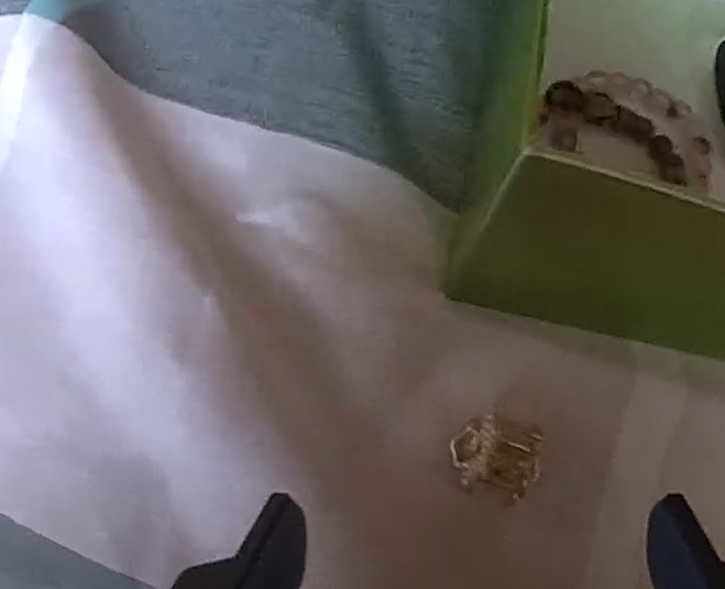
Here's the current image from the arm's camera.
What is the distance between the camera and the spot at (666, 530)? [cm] 9.8
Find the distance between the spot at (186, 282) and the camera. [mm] 167
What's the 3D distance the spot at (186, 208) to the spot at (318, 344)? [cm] 5.1
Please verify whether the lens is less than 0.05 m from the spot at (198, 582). no
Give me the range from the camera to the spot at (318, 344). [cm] 16.7
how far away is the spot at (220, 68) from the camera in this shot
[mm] 195
